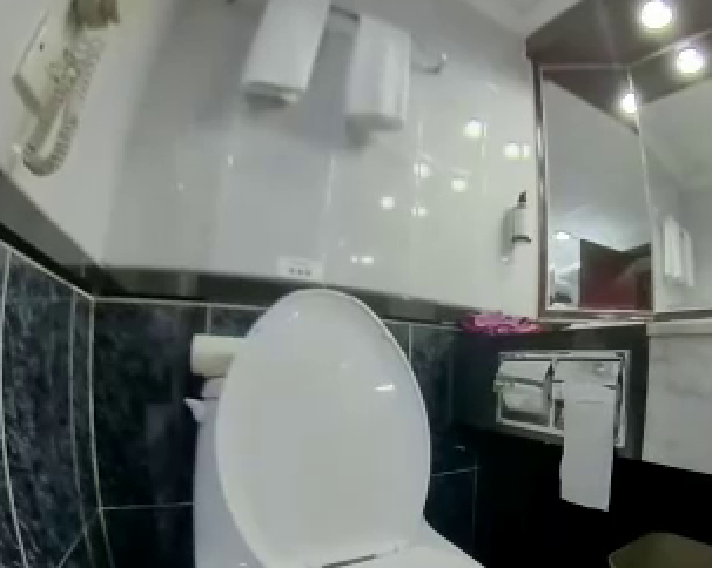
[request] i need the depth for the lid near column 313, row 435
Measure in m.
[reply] 0.528m
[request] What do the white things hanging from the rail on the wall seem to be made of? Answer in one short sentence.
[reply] They seem to be made of cloth.
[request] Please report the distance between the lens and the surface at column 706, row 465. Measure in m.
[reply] 0.293m
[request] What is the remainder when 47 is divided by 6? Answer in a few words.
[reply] The remainder is 5
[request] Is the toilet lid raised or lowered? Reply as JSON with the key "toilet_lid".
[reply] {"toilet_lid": "raised"}
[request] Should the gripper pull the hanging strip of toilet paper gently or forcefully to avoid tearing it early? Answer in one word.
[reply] Gently
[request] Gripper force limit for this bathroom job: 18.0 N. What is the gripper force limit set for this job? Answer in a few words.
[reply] 18.0 N
